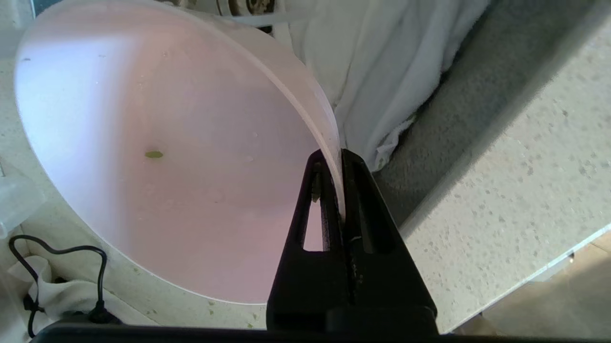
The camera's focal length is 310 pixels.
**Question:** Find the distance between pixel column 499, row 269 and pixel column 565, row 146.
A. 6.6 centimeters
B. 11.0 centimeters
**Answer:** B

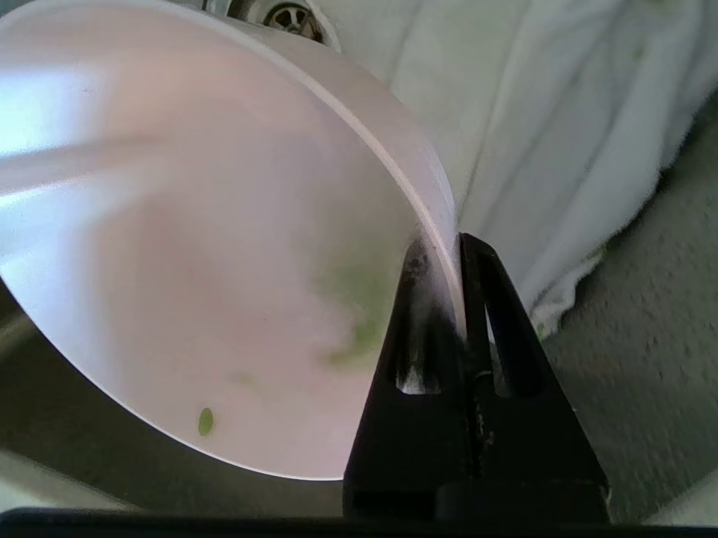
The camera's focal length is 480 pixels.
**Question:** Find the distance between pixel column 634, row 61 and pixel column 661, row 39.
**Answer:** 1.6 centimeters

